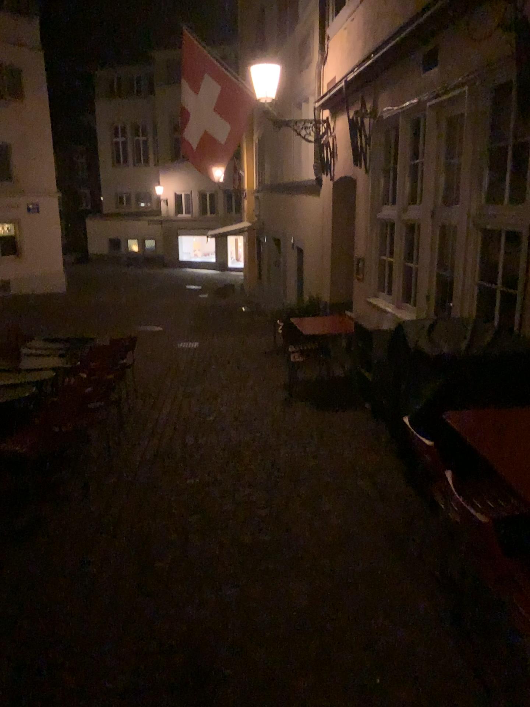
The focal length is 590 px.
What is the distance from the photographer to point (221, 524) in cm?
340

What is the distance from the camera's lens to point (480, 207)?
466 cm

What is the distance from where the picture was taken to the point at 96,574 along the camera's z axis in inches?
115

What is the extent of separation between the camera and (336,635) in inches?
93.9

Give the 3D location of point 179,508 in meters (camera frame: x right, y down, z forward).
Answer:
(-0.52, 1.01, 3.65)

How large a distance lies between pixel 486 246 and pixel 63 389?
3.33 m

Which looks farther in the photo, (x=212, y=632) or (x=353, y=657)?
(x=212, y=632)

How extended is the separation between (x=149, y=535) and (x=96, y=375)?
163cm

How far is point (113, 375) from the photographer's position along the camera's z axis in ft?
15.1

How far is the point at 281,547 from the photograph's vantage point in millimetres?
3111

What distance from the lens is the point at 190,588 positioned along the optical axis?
2.77 m

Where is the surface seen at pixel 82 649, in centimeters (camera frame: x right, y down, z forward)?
(-73, 122, 236)

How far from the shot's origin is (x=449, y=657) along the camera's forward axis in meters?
2.23

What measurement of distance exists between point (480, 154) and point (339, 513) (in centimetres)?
306

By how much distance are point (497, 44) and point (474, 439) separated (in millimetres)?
3162

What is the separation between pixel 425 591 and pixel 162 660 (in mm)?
1200

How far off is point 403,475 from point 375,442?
75 centimetres

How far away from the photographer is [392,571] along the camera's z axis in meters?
2.84

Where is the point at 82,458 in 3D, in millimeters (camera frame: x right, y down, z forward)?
(-1370, 853, 4445)
